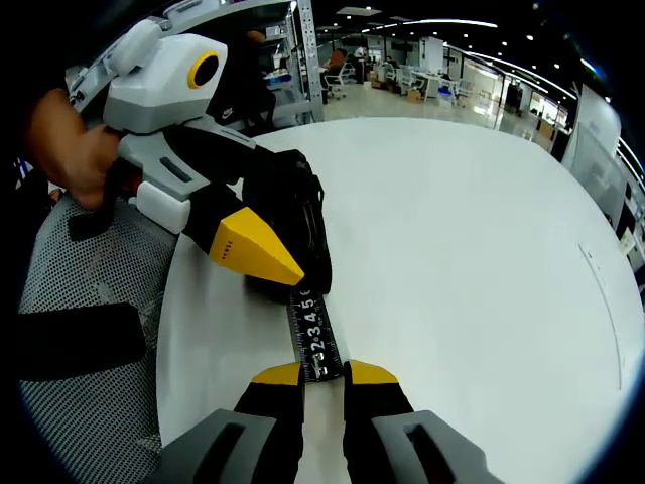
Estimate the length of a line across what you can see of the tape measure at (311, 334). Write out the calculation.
Actual size ≈ 2.4 cm
Edge pixels: (293, 340), (331, 329)
Size in pixels = sqrt((331 - 293)^2 + (340 - 329)^2) = 40 px
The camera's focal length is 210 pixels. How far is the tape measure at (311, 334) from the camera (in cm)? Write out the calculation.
Distance from the camera = focal length * actual size / size in pixels = 210 * 2.4 / 40 = 12.6 cm
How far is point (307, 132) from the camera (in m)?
0.39
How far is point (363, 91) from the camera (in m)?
3.44
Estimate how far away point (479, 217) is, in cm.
19.4
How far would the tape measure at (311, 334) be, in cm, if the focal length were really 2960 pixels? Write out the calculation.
Distance from the camera = focal length * actual size / size in pixels = 2960 * 2.4 / 40 = 177.6 cm
